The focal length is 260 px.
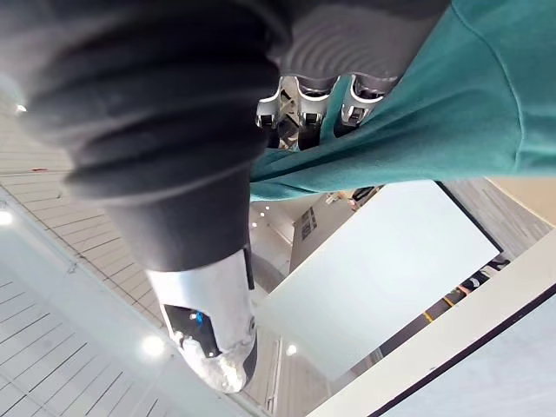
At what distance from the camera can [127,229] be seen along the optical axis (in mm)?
62

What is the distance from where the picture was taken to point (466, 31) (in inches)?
4.57

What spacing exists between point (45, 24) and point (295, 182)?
0.10 m

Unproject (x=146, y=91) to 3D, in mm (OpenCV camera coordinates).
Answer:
(-21, -21, 44)

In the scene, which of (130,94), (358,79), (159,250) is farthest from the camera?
(358,79)

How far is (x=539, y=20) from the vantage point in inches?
4.19

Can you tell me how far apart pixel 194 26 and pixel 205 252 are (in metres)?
0.05

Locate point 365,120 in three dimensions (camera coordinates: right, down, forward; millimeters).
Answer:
(43, -44, 118)

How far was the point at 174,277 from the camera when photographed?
0.07 m

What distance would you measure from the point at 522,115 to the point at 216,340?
0.17 metres

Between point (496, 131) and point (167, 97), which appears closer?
point (167, 97)

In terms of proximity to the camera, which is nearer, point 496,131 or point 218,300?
point 218,300

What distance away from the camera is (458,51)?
119 millimetres

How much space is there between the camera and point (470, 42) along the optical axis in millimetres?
118

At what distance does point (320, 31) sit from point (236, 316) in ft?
0.25

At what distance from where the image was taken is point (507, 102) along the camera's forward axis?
0.12 metres

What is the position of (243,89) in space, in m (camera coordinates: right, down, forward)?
(-0.005, -0.025, 0.051)

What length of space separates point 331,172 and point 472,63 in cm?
8.4

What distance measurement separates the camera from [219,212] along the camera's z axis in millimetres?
63

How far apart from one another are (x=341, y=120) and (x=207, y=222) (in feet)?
0.28

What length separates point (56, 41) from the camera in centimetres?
3.5

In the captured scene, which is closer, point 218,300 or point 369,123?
point 218,300

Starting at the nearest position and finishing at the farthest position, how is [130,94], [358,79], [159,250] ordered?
[130,94] → [159,250] → [358,79]
